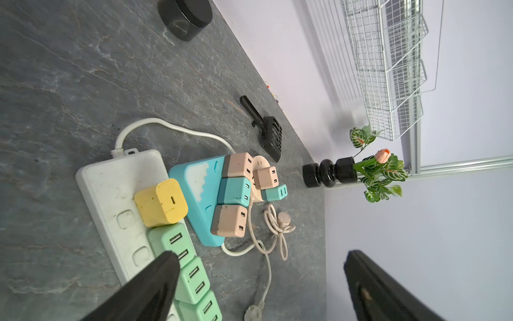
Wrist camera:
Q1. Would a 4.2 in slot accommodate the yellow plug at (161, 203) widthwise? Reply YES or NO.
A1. YES

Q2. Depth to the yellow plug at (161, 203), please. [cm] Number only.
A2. 17.7

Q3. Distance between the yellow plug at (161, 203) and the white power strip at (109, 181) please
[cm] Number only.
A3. 6.0

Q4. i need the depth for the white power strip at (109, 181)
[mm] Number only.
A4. 183

